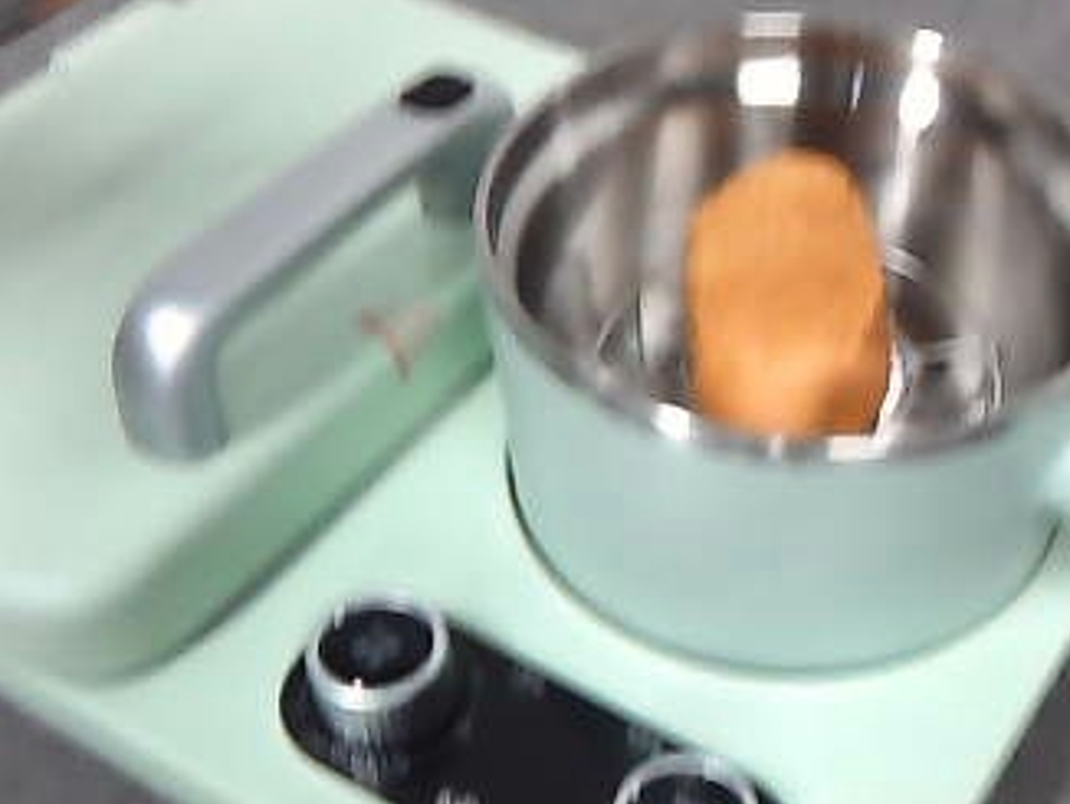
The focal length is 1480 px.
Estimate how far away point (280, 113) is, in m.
0.448
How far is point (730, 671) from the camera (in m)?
0.372
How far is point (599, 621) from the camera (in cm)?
37.9
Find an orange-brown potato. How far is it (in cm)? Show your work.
Pixel: (782, 251)
Endpoints: (687, 293), (884, 293)
Size in the image = 884 - 687 = 197 px
Physical size ≈ 4.6 cm
Distance from the camera = focal length × physical size / size in the image = 1480 × 4.6 / 197 = 34.6 cm
